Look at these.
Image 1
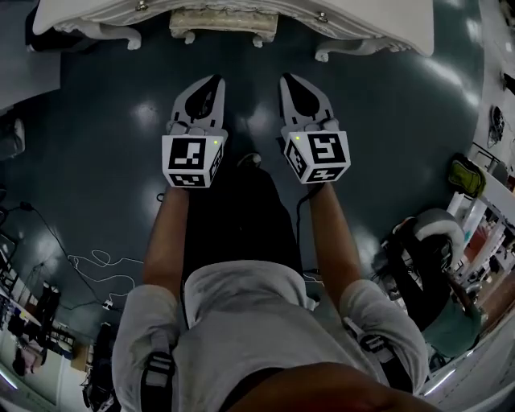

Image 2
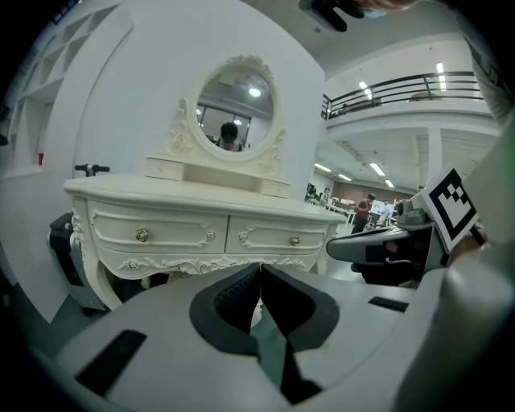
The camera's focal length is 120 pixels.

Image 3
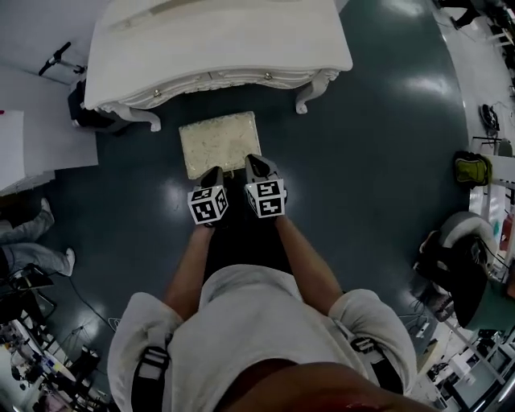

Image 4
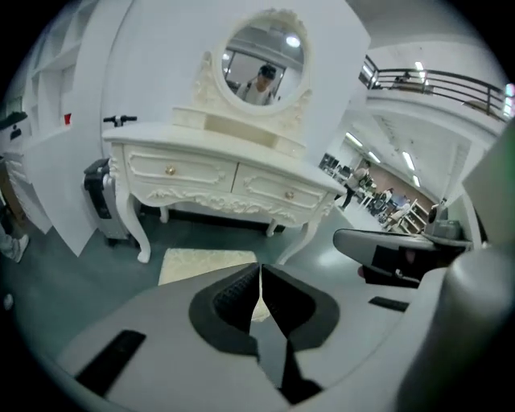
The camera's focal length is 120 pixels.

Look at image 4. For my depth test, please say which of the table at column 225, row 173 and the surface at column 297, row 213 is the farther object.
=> the surface at column 297, row 213
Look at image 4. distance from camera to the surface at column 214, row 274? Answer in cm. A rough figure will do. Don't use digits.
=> eight centimetres
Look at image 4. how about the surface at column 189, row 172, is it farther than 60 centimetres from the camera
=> no
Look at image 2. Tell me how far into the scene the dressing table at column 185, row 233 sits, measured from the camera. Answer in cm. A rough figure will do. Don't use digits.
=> twenty-six centimetres
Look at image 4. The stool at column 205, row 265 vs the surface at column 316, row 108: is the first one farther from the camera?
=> no
